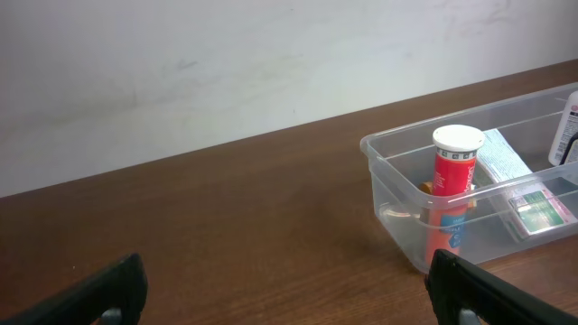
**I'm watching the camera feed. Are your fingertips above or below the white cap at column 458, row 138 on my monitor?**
In the photo, the fingertips are below the white cap at column 458, row 138.

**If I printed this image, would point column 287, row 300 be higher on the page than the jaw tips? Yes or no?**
No.

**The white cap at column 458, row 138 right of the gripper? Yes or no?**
Yes

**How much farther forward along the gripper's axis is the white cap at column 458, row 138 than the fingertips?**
About 0.128 m, forward only.

